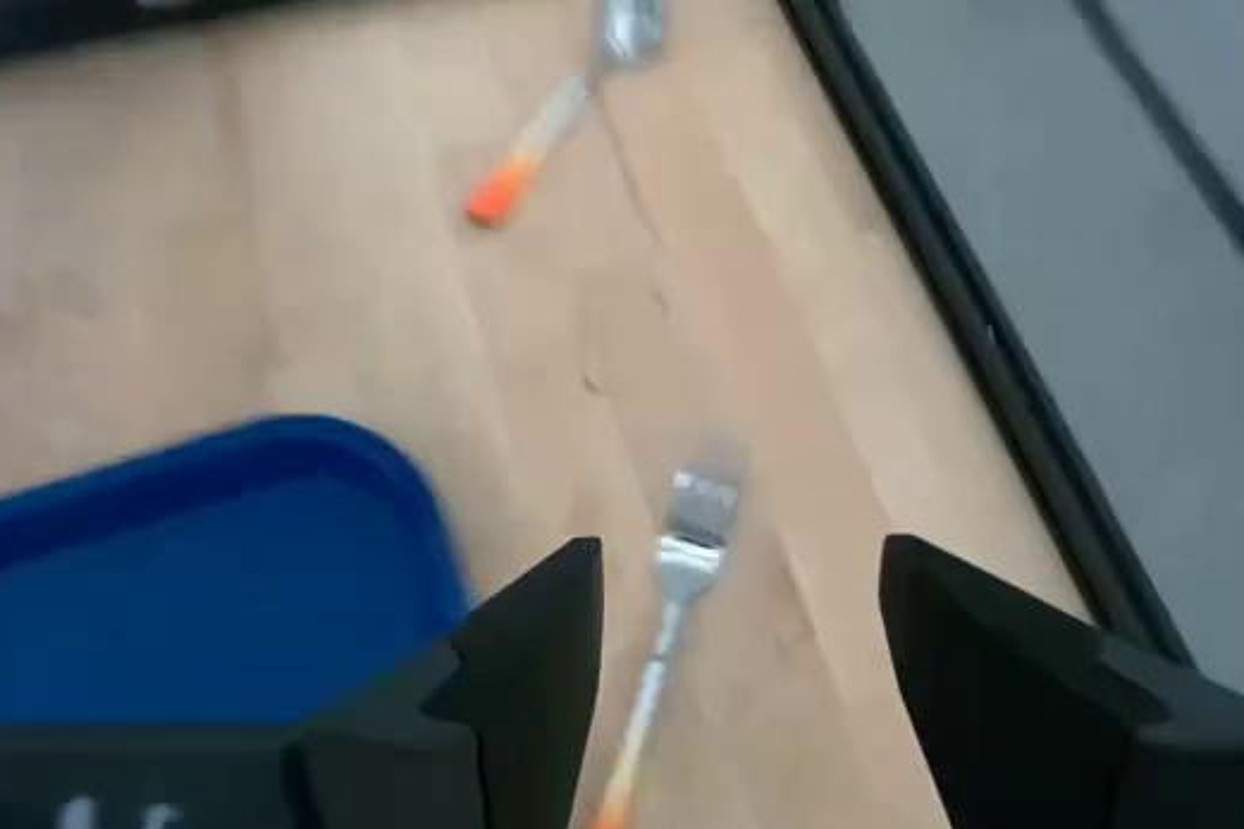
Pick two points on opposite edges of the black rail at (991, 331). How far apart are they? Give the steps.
Physical size ≈ 2.4 cm
Edges: (959, 349), (1009, 322)
Apparent size = sqrt((1009 - 959)^2 + (349 - 322)^2) = 57 px
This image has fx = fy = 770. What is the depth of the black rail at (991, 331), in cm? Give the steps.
Distance = focal length * physical size / apparent size = 770 * 2.4 / 57 = 32.4 cm
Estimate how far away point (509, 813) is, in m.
0.066
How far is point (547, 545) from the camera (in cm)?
31.4
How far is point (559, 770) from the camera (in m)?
0.081
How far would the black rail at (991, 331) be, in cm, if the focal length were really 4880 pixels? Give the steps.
Distance = focal length * physical size / apparent size = 4880 * 2.4 / 57 = 205.5 cm
